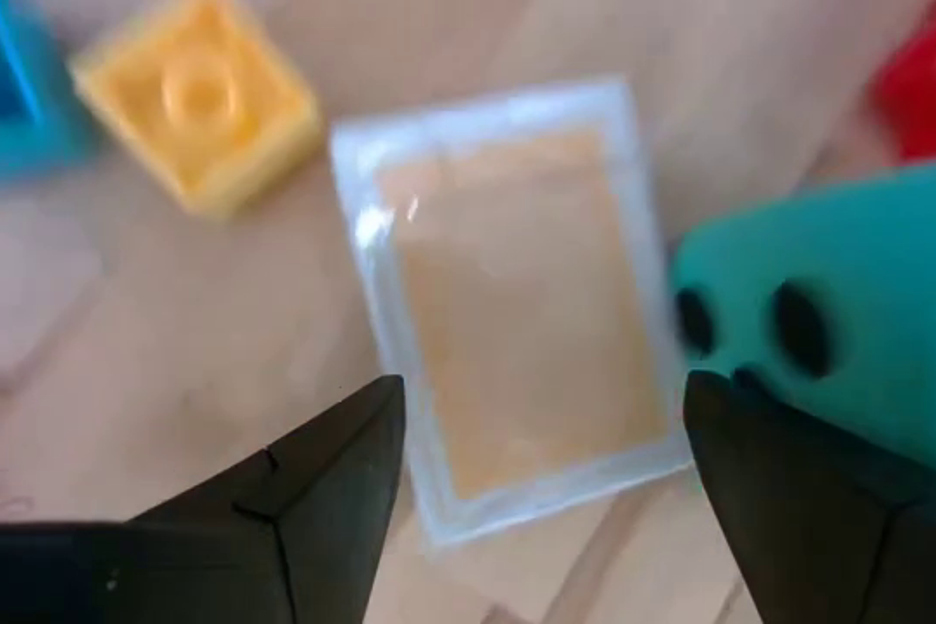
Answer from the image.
up/down move to align with the pale orange card at (517, 312) (tool frame) (mm) = up: 5
side shift to align with the yellow brick at (196, 96) (mm) = left: 71
the pale orange card at (517, 312) offset left or right of the jaws (mm) = left: 8
the pale orange card at (517, 312) distance along gripper axis (mm) = 38
forward distance from the gripper tips along the gripper's pointing direction to the yellow brick at (196, 96) (mm) = 21
